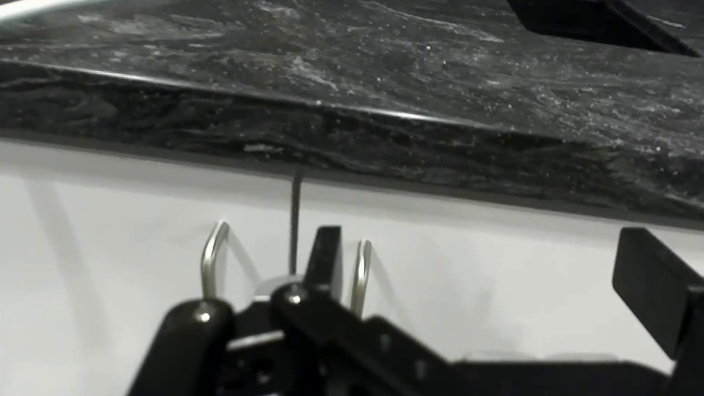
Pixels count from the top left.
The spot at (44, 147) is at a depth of 29 centimeters.
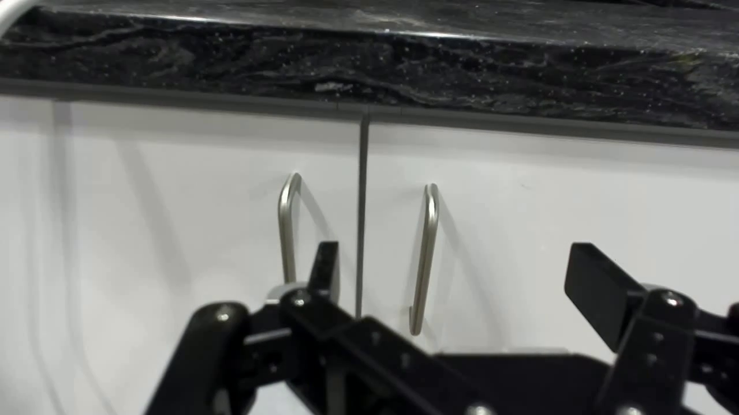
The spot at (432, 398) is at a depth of 7 centimeters.
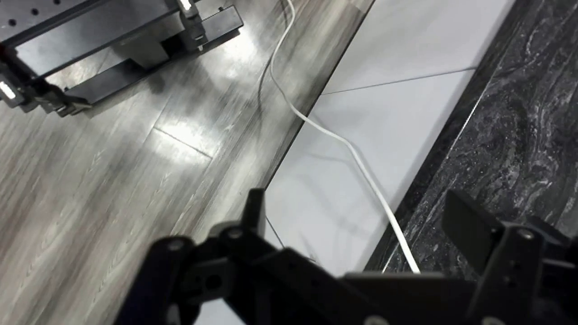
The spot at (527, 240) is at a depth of 11 centimeters.
